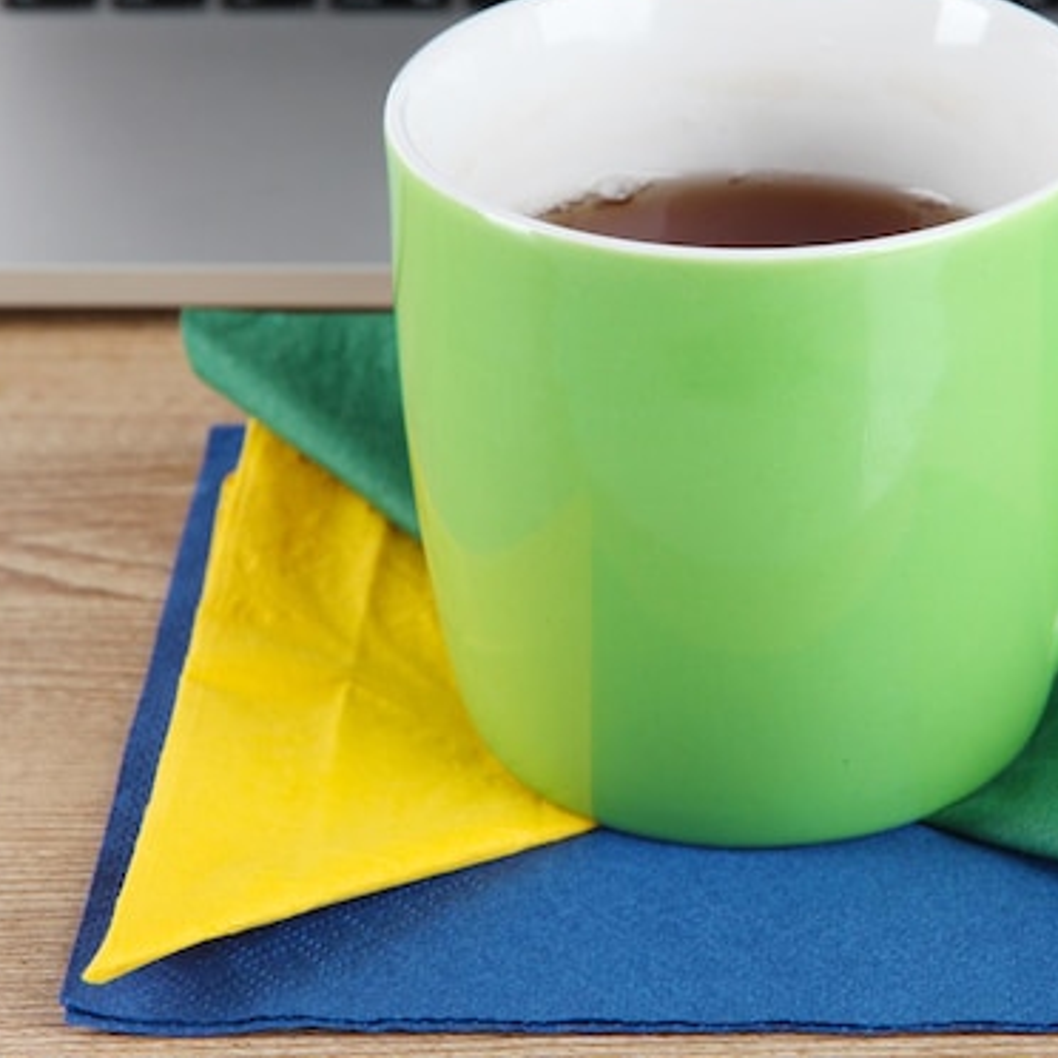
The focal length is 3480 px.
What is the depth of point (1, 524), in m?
0.502
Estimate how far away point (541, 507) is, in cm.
41.0
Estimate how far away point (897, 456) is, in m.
0.402
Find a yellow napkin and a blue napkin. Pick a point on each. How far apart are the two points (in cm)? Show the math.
Yellow napkin: pixel (308, 726), depth ≈ 44.6 cm
Blue napkin: pixel (746, 931), depth ≈ 41.7 cm
Gap in the image plane ≈ 6.0 cm
Depth gap = 44.6 − 41.7 = 2.9 cm
Distance = √(gap in the image plane² + depth gap²) = √(6.0² + 2.9²) = 6.7 cm
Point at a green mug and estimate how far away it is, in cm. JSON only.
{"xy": [794, 399], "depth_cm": 39.5}
